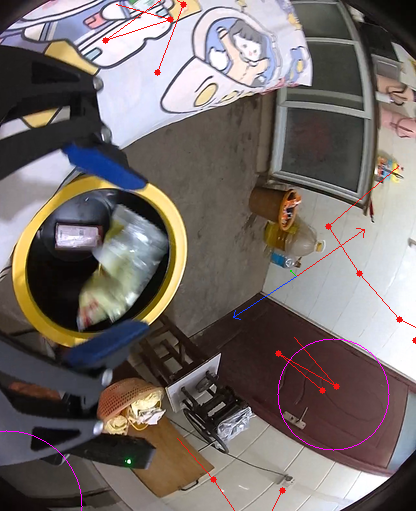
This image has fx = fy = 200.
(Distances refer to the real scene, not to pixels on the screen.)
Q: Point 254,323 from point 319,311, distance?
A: 0.67m
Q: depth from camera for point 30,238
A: 0.15m
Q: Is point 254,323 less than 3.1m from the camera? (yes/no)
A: yes
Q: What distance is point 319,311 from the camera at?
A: 1.55m
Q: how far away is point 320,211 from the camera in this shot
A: 1.37m
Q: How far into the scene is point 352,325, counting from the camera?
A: 1.29m
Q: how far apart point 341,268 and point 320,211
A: 0.50m
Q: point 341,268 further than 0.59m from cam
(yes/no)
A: yes
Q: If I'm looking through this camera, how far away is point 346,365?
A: 1.09m
